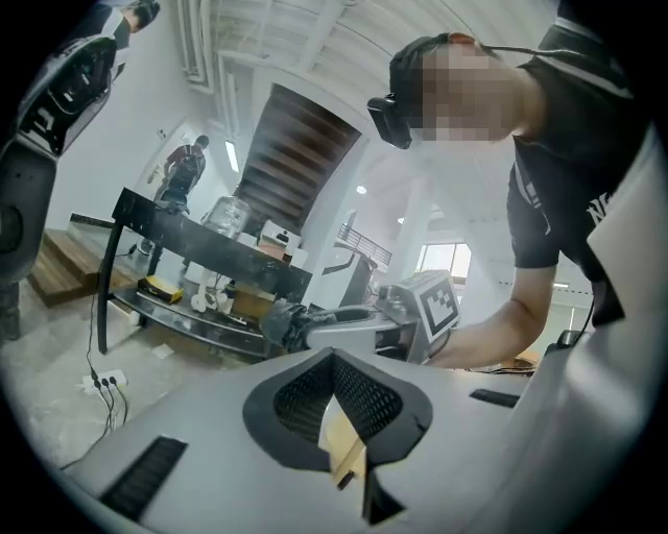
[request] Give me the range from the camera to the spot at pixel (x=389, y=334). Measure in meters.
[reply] 0.161 m
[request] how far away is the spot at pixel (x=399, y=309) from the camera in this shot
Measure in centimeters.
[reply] 18.2 cm
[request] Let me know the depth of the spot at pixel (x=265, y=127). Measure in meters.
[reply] 1.567 m
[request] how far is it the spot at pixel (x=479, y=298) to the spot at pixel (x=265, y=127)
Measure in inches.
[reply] 271.9 in
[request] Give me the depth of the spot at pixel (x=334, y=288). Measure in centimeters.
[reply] 174.9 cm
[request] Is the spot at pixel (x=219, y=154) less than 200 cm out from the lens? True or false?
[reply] false
